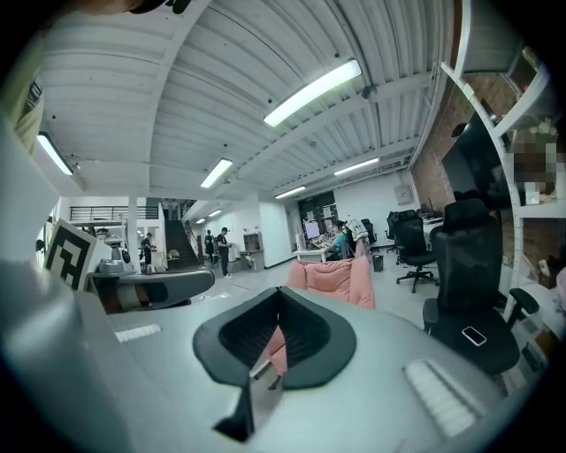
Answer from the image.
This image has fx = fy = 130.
> how far away is point x=332, y=277 from the armchair @ x=332, y=273
Approximately 0.03 metres.
> Judging from the image, how far is point x=329, y=235 from point x=277, y=205?
Approximately 2.77 metres.
> Report the depth value at the armchair @ x=332, y=273.
Approximately 0.96 metres.
> What is the distance between point x=361, y=176 and point x=252, y=269, measured point to point?
Approximately 5.13 metres.
> Say the depth of point x=330, y=102.
Approximately 1.53 metres.
> how far away is point x=277, y=205 from the camera in this shot
Approximately 5.35 metres.
> How long would a straight line from point x=217, y=222 to point x=330, y=102 be?
Approximately 5.75 metres.
